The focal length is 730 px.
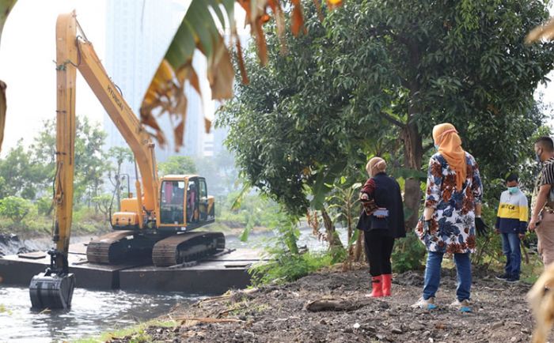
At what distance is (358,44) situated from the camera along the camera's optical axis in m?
9.87

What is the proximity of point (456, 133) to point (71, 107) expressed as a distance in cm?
997

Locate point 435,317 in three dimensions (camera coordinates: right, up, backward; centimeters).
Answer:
(123, -113, -565)

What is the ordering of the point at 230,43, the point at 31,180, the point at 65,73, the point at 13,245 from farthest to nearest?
the point at 31,180
the point at 13,245
the point at 65,73
the point at 230,43

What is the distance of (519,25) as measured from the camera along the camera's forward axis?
9.92m

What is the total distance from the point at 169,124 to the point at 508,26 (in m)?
8.77

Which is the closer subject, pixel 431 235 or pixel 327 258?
pixel 431 235

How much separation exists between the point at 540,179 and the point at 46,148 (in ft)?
115

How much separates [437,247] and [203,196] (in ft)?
52.2

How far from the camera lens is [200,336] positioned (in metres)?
5.59

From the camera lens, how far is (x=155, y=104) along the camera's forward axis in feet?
5.75

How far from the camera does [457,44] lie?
9.59 metres

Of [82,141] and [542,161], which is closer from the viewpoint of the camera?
[542,161]

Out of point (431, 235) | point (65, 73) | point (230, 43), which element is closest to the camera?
point (230, 43)

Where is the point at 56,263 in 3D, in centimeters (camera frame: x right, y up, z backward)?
(-427, -179, -1409)

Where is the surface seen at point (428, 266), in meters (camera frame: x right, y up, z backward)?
(1.25, -0.78, -5.98)

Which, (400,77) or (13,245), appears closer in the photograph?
(400,77)

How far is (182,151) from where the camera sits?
1.84m

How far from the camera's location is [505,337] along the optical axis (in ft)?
15.4

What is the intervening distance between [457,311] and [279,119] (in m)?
5.74

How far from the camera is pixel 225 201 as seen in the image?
6481 centimetres

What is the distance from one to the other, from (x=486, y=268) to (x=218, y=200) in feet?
183

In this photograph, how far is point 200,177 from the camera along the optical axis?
20.9 m
